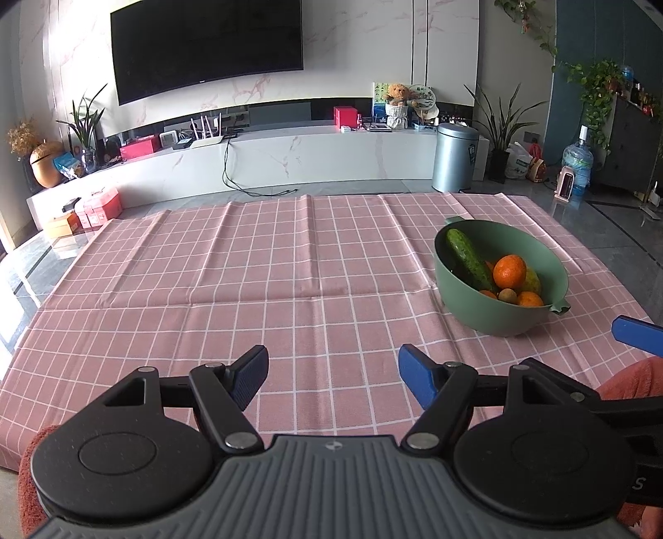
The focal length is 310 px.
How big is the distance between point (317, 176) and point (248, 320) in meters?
1.522

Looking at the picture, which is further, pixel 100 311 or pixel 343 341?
pixel 100 311

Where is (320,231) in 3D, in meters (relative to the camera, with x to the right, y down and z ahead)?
(-0.022, -0.084, 0.558)

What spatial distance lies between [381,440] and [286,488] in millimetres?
24

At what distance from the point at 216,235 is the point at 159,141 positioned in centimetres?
166.4

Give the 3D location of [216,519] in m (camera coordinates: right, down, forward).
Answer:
(-0.019, 0.040, 0.037)

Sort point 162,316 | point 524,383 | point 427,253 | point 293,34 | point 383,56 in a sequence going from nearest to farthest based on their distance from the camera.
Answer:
point 524,383 → point 162,316 → point 427,253 → point 293,34 → point 383,56

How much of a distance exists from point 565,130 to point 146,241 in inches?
117.04

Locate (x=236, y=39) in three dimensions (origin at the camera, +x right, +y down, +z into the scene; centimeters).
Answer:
(-54.3, -134.2, 129.4)

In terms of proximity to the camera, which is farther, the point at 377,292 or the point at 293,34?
the point at 293,34

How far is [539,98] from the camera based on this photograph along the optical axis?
5.577 ft

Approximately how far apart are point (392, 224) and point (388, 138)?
1315 mm

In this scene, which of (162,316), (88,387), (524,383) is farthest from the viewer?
(162,316)

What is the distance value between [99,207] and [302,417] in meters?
1.901

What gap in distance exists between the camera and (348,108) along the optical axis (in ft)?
5.564

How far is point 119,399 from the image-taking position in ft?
0.232

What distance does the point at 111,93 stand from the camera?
4.525 feet

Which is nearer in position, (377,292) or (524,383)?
(524,383)

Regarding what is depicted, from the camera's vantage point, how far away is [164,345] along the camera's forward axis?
348 mm

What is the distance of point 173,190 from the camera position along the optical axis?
65.82 inches

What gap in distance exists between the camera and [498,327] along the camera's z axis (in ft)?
1.052

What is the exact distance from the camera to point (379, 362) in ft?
1.092

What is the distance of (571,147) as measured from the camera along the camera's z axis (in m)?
1.709
